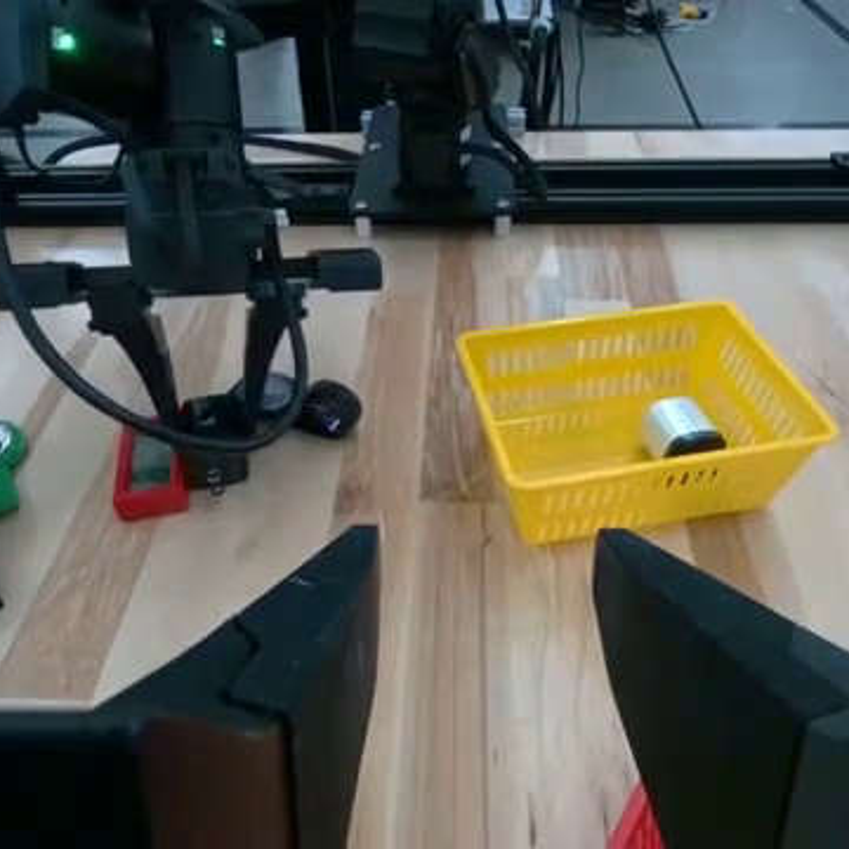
Please estimate how far the yellow bin at [569, 376] lies ahead of the gripper tips along its pointing axis.
=> 311 millimeters
Which way must you shift to be aligned with the yellow bin at [569, 376]: left or right?
=> Right
